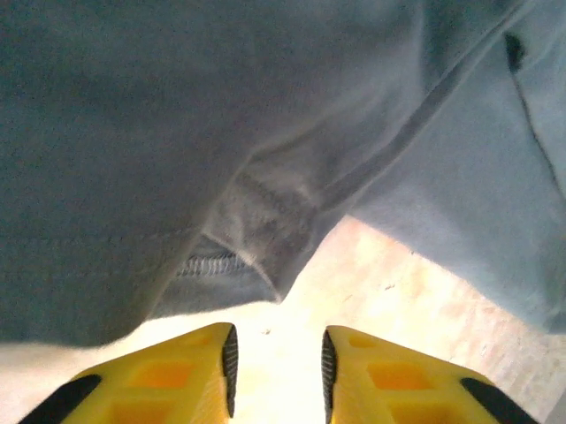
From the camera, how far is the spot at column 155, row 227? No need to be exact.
~9 cm

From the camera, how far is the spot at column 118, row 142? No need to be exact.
~8 cm

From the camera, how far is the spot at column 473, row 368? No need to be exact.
~27 cm

